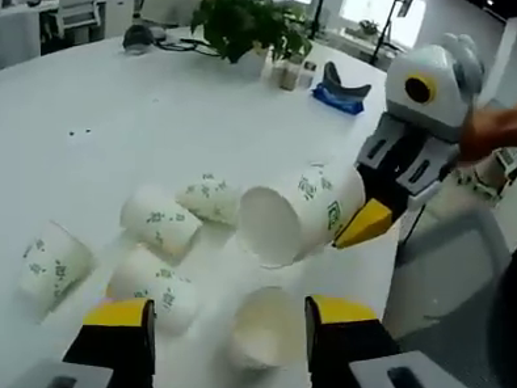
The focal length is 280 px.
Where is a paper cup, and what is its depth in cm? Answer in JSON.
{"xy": [293, 216], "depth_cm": 15.1}
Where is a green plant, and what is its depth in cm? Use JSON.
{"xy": [240, 20], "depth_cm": 67.7}
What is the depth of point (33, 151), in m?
0.418
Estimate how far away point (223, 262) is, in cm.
33.6
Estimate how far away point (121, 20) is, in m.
2.665
